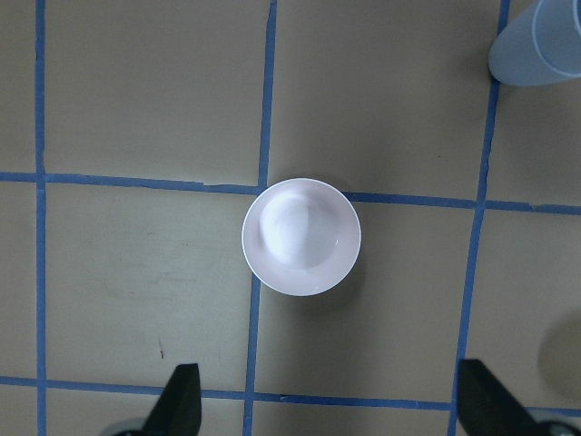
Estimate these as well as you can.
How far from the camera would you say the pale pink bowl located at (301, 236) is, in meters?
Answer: 0.463
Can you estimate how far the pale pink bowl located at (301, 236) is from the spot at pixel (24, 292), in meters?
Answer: 0.317
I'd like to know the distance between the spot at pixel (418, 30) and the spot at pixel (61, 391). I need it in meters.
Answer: 0.566
